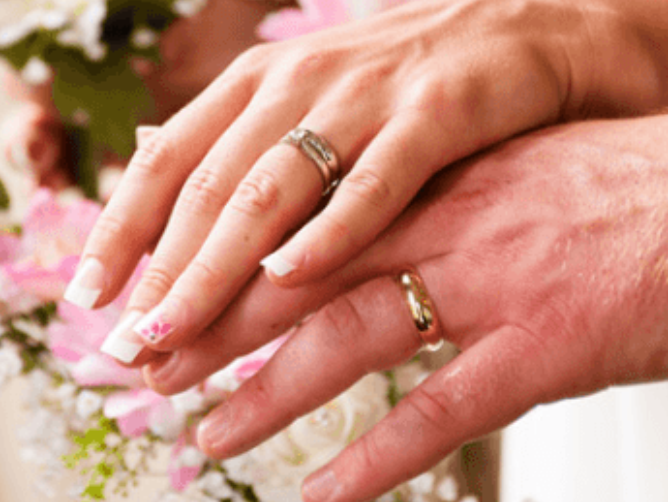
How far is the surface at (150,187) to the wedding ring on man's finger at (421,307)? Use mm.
I'd say 89mm.
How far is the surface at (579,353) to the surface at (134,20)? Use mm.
I'd say 212mm.
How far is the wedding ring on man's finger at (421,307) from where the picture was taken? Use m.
Approximately 0.272m.
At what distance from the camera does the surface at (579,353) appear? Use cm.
25.3cm or so.
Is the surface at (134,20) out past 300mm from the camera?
yes
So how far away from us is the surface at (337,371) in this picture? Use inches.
10.7in.
